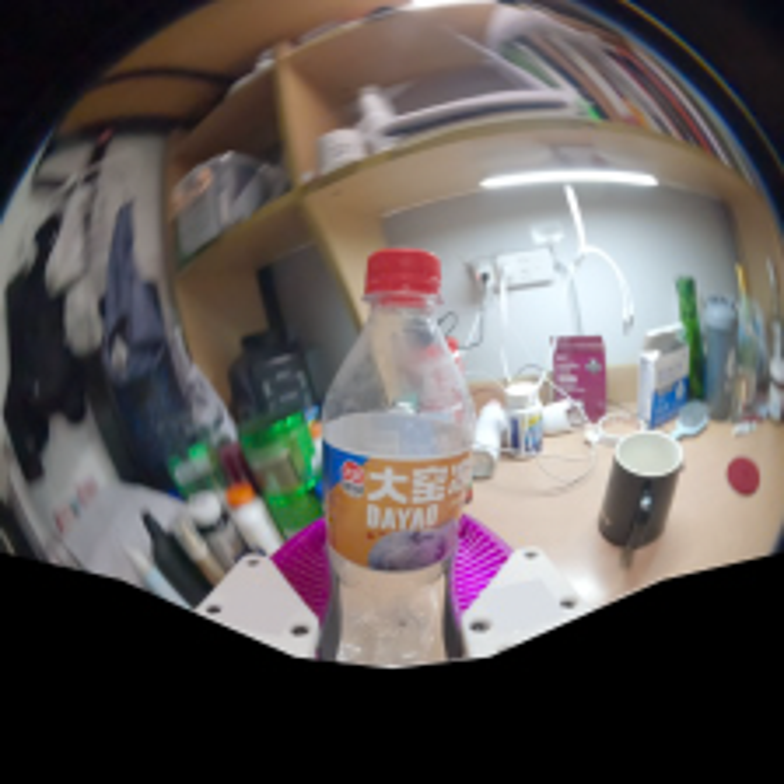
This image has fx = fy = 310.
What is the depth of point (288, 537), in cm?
37.7
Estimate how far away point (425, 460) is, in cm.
8.4
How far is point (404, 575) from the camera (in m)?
0.090
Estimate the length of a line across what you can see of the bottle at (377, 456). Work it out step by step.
Actual span ≈ 4.6 cm
Edge pixels: (323, 456), (470, 456)
Span in the image = 470 − 323 = 147 px
